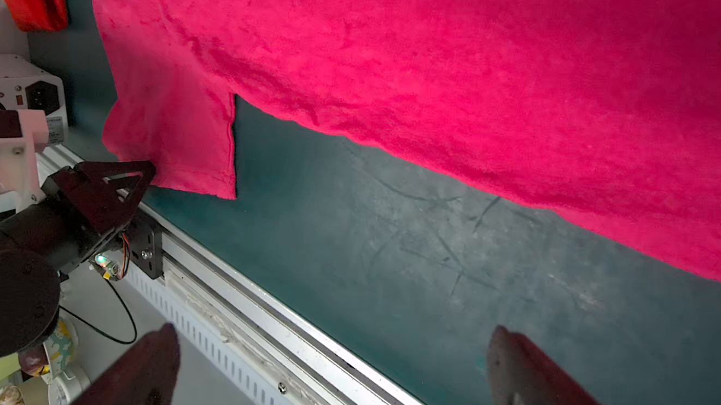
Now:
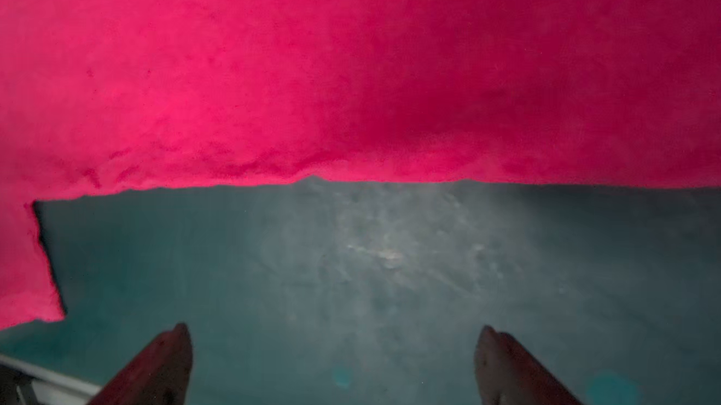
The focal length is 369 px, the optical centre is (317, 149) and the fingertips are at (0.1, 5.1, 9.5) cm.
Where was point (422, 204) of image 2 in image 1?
[650, 277]
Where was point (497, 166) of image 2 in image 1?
out of view
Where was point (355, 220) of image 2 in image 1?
[569, 259]
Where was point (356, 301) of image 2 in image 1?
[532, 318]
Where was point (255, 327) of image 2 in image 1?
[412, 290]
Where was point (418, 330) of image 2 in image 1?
[584, 365]
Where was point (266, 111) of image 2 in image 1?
[527, 138]
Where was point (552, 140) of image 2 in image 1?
out of view
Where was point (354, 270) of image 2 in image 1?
[544, 294]
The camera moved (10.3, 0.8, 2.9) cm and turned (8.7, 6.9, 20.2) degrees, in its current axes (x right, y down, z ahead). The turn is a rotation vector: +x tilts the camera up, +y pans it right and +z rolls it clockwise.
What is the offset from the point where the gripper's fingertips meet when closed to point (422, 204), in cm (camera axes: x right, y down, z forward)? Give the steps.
Match in image 1: (650, 277)
Lens distortion: small
Without the rotation = (650, 277) rotated by (-8.7, -6.9, -20.2) degrees = (619, 214)
Disparity in x = 619 - 422 = 197 px
Pixels from centre = 619 - 317 = 302 px
Depth = (focal length · move right - pixels from centre · move ahead) / disparity = (369 · 10.3 - 302 · 2.9) / 197 = (3800.7 - 875.8) / 197 = 2924.9 / 197 = 14.8 cm
Right of the camera = (x - centre x) · depth / focal length = (422 - 317) · 14.8 / 369 = 4.2 cm
Down from the camera = (y - centre y) · depth / focal length = (204 - 149) · 14.8 / 369 = 2.2 cm
Offset = (right, down, depth) - fingertips = (4.2, 2.2, 14.8) - (0.1, 5.1, 9.5) = (4.1, -2.9, 5.3) cm
Would the fingertips close on that exact spot? no
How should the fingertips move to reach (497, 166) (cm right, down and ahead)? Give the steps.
Match in image 1: out of view, so can't triangulate
Estimated depth ≈ 13.5 cm
Right of the camera = (x - centre x) · depth / focal length = (497 - 317) · 13.5 / 369 = 6.6 cm
Down from the camera = (y - centre y) · depth / focal length = (166 - 149) · 13.5 / 369 = 0.6 cm
Offset = (right, down, depth) - fingertips = (6.6, 0.6, 13.5) - (0.1, 5.1, 9.5) = (6.5, -4.5, 4.0) cm
Would the fingertips close on that exact spot? no
